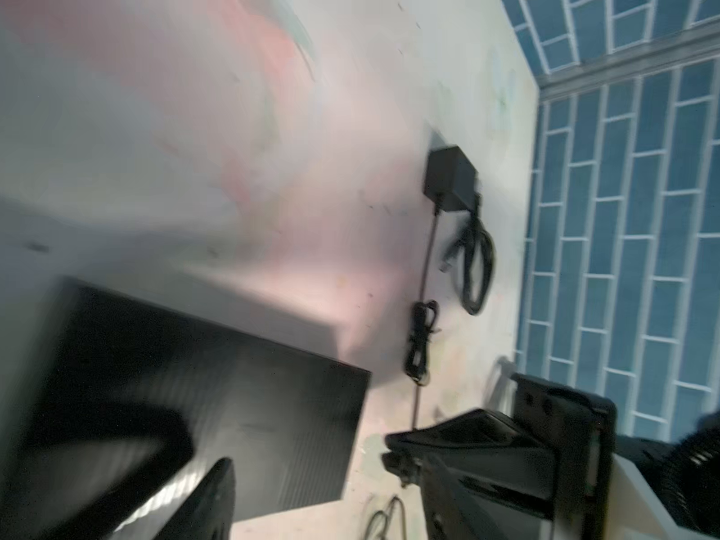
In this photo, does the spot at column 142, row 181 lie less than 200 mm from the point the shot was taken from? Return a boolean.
True
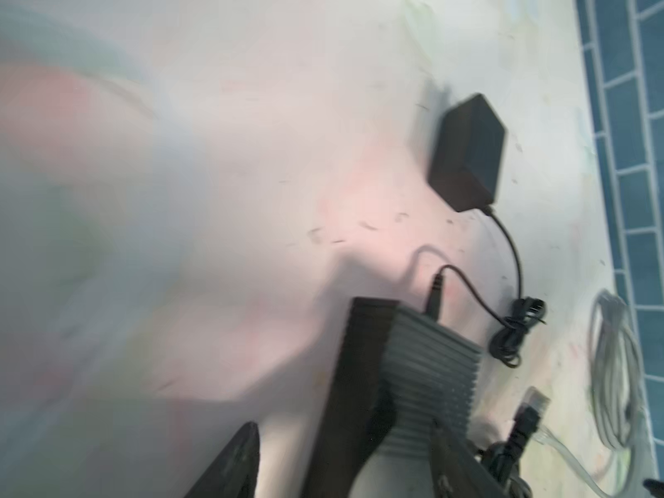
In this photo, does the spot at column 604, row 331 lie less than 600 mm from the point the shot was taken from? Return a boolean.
True
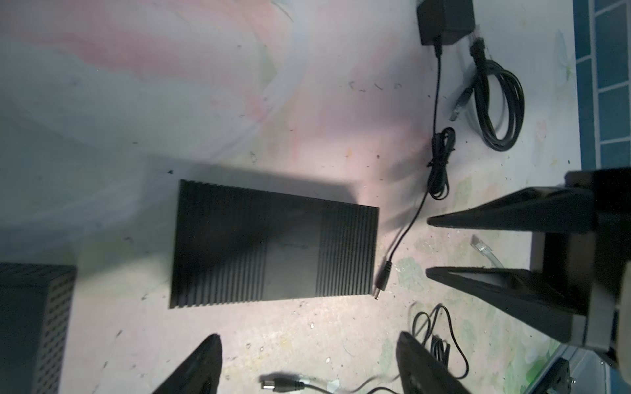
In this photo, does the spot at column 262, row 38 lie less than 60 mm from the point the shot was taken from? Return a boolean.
False
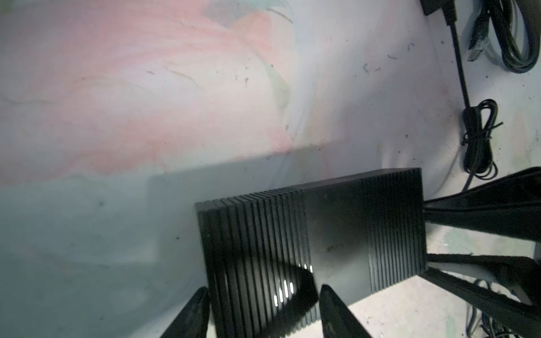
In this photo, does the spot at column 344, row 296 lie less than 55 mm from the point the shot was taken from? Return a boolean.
False
